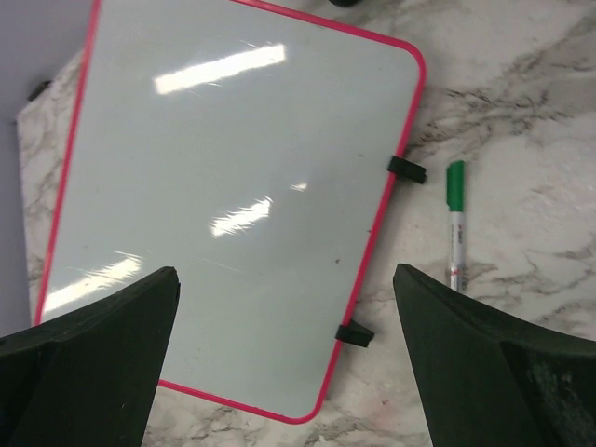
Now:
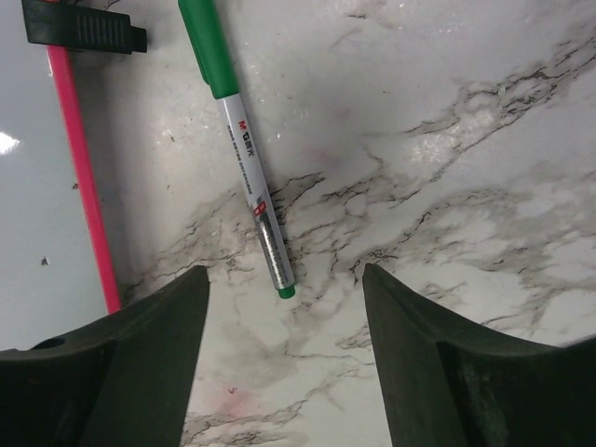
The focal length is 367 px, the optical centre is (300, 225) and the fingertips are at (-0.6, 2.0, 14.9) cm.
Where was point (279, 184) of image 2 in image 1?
[468, 264]
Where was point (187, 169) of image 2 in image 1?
[418, 243]
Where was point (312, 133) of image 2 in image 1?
[496, 241]
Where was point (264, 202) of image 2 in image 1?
[459, 270]
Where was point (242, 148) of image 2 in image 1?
[456, 238]
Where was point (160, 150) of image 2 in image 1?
[408, 230]
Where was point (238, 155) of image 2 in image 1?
[453, 240]
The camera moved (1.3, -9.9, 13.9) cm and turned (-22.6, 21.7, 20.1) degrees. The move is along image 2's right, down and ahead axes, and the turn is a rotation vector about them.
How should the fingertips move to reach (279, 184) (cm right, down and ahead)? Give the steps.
Match in image 1: (468, 264)
Lens distortion: small
Without the rotation = (468, 264) rotated by (22.6, -21.7, -20.1) degrees = (302, 85)
Shift in y = 85 - 184 = -99 px
Pixels from centre = 85 - 225 = -140 px
Depth = (focal length * move down - pixels from centre * move ahead) / shift = (367 * (-9.9) - (-140) * 13.9) / (-99) = (-3633.3 - (-1946)) / (-99) = -1687.3 / (-99) = 17.0 cm
Right of the camera = (x - centre x) * depth / focal length = (279 - 300) * 17.0 / 367 = -1.0 cm
Down from the camera = (y - centre y) * depth / focal length = (184 - 225) * 17.0 / 367 = -1.9 cm
From the fingertips = (right, down, depth) - fingertips = (-1.0, -1.9, 17.0) - (-0.6, 2.0, 14.9) = (-0.4, -3.9, 2.1) cm
Between the fingers? no
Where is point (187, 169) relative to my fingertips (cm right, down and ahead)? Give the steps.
Match in image 1: (418, 243)
Lens distortion: small
Without the rotation = (418, 243) rotated by (22.6, -21.7, -20.1) degrees = (252, 78)
Shift in y = 78 - 169 = -91 px
Pixels from centre = 78 - 225 = -147 px
Depth = (focal length * move down - pixels from centre * move ahead) / shift = (367 * (-9.9) - (-147) * 13.9) / (-91) = (-3633.3 - (-2043.3)) / (-91) = -1590 / (-91) = 17.5 cm
Right of the camera = (x - centre x) * depth / focal length = (187 - 300) * 17.5 / 367 = -5.4 cm
Down from the camera = (y - centre y) * depth / focal length = (169 - 225) * 17.5 / 367 = -2.7 cm
From the fingertips = (right, down, depth) - fingertips = (-5.4, -2.7, 17.5) - (-0.6, 2.0, 14.9) = (-4.8, -4.7, 2.6) cm
Between the fingers? no
